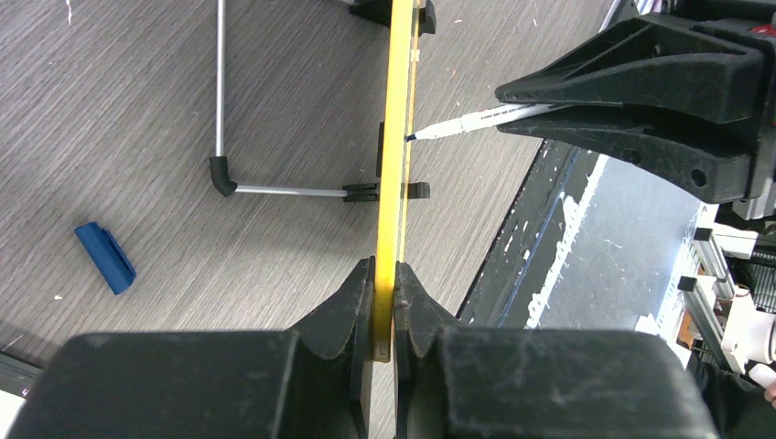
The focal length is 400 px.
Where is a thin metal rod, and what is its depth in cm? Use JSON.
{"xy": [246, 189], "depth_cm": 26.6}
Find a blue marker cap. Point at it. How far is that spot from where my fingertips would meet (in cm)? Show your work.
Where the fingertips would meet: at (381, 269), depth: about 14.9 cm
Blue marker cap: at (98, 241), depth: about 21.6 cm
Forward = object depth - fingertip depth = 21.6 - 14.9 = 6.7 cm
Right of the fingertips: about -15.7 cm
Down from the fingertips: about -0.7 cm
Straight-line distance = sqrt(forward^2 + right^2 + down^2) = sqrt(6.7^2 + (-15.7)^2 + (-0.7)^2) = 17.1 cm
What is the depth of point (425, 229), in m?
0.367
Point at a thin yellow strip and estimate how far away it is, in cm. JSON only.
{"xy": [389, 229], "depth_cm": 11.7}
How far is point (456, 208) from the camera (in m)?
0.388
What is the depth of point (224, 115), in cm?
25.7
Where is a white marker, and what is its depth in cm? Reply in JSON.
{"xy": [508, 113], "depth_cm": 21.8}
